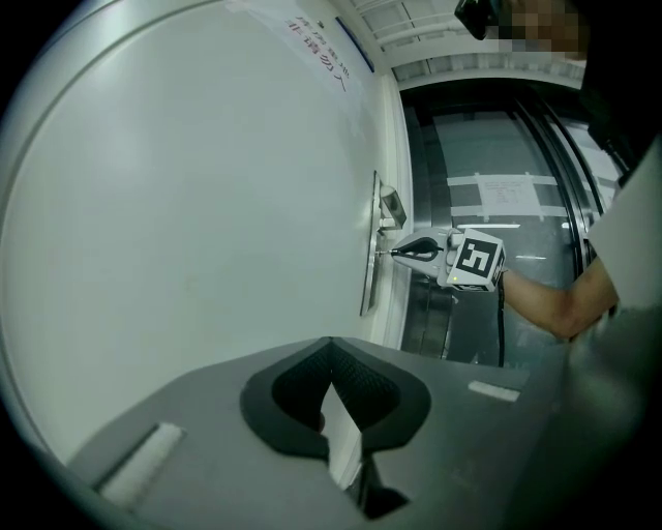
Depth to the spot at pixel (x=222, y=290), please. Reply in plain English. 0.103 m from the camera.
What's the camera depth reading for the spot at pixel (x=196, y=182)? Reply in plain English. Estimated at 0.080 m.
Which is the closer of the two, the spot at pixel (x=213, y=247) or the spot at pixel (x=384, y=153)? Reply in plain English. The spot at pixel (x=213, y=247), by the look of it.
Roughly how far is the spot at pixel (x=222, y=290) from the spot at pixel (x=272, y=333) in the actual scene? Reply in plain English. It's about 0.066 m.
